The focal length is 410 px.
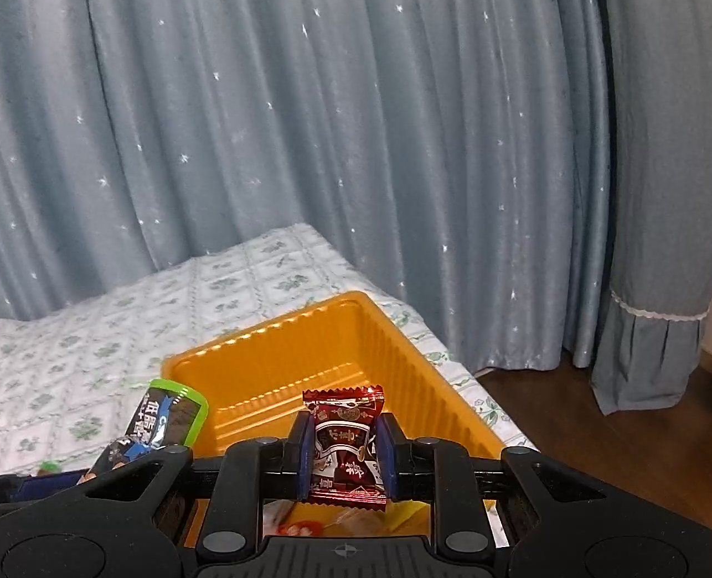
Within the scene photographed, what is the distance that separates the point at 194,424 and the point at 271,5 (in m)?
0.86

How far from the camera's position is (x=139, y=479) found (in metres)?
0.07

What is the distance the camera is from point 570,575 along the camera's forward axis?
4.3cm

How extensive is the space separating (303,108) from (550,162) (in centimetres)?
69.0

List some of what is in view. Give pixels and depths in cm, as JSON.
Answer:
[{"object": "small dark red candy wrapper", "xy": [344, 441], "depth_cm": 12.8}, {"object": "green-topped pack", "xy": [168, 416], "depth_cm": 17.5}, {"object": "orange tray", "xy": [257, 339], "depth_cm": 39.2}]

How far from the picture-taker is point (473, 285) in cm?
120.6

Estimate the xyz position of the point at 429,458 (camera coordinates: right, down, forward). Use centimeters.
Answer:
(1.8, 4.1, 9.4)

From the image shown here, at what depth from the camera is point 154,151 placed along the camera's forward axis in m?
0.74

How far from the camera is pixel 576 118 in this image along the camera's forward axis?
989mm

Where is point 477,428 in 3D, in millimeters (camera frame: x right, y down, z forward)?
(75, 84, 235)

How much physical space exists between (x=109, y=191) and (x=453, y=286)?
82.4 centimetres

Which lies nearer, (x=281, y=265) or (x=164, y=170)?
(x=281, y=265)

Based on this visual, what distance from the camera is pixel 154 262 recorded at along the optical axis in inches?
31.80

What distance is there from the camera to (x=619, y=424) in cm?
110.6

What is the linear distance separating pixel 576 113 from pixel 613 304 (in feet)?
1.89

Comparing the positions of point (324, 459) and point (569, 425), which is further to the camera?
point (569, 425)

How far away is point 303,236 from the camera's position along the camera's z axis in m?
0.78

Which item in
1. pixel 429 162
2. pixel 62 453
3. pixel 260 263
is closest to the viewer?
pixel 62 453
